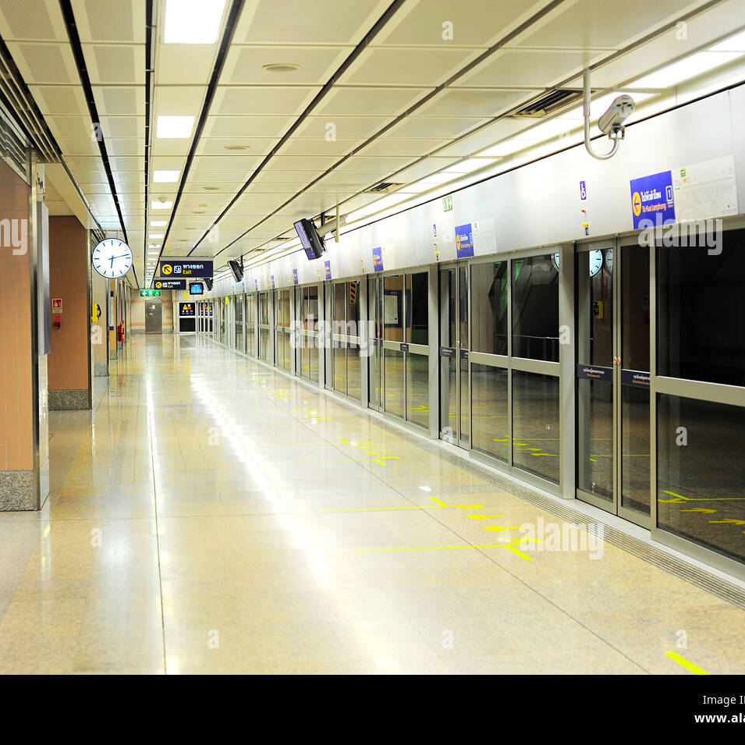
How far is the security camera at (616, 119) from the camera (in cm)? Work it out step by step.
Edge pixels: (632, 97), (603, 134)
Real size ≈ 29.7 cm
Size in the image = √((632 - 603)² + (134 - 97)²) = 47 px
Focal length ≈ 850 px
Depth = focal length × real size / size in the image = 850 × 29.7 / 47 = 537.1 cm
